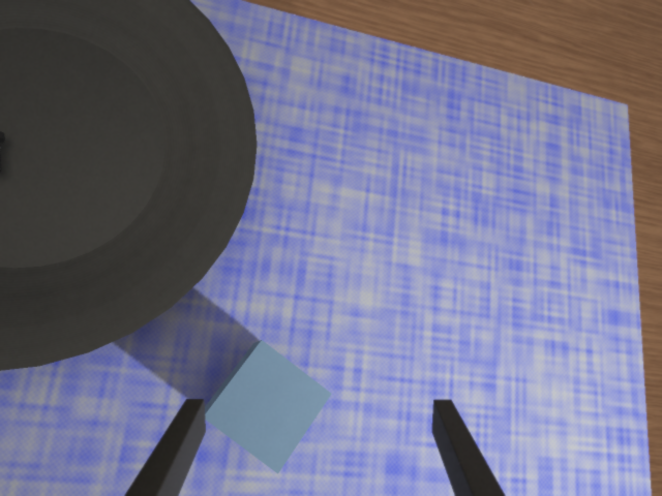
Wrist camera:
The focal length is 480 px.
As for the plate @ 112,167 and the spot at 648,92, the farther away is the spot at 648,92.
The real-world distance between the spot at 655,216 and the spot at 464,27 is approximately 30.4 in.
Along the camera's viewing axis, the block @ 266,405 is 9.6 in out.
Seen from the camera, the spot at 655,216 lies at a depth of 53.9 in.
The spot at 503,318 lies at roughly 13.5 in from the camera.
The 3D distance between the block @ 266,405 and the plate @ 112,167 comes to 6.8 in.
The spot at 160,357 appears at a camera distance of 11.1 in.
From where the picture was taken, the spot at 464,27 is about 53.4 in away.
